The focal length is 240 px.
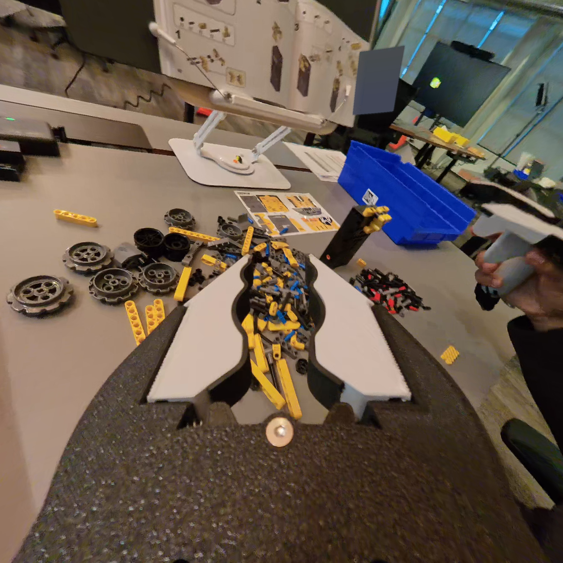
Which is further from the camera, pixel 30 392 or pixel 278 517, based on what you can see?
pixel 30 392

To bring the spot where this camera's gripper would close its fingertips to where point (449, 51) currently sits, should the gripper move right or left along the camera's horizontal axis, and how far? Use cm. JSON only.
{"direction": "right", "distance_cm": 338.4}

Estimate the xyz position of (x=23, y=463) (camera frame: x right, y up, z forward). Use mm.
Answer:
(-156, -110, 143)

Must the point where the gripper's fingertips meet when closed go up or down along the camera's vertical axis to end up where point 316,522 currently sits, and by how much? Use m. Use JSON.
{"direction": "down", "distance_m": 0.055}

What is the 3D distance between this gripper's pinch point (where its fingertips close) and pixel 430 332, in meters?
0.331

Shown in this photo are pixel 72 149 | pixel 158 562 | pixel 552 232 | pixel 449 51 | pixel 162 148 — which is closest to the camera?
pixel 158 562

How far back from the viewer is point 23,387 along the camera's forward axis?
165 millimetres

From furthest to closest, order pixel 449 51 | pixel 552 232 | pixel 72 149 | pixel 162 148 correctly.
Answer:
1. pixel 449 51
2. pixel 162 148
3. pixel 72 149
4. pixel 552 232

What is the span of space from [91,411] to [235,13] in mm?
418

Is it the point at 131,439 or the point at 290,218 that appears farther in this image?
the point at 290,218

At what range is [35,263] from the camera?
0.223 meters

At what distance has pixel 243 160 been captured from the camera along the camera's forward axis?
1.681 ft

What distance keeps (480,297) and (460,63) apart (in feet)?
22.700

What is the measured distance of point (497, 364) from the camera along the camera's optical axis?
375 millimetres

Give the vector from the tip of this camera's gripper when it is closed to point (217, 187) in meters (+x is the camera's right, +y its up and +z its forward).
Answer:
(-0.116, 0.154, 0.272)

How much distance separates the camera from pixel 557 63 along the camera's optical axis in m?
4.623

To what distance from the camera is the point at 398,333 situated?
0.082 metres

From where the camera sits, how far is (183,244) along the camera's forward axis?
28.8 cm

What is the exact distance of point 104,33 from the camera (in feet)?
0.766

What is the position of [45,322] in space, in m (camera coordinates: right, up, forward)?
(-0.195, -0.034, 0.195)

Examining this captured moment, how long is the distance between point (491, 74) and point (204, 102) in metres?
6.685

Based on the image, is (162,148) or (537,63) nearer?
(162,148)

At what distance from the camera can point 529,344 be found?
308mm

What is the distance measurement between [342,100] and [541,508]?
0.656 m

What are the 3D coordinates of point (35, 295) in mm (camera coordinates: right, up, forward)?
(-203, -11, 195)

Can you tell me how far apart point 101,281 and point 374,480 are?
265 mm

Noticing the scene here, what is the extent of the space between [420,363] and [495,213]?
0.852 feet
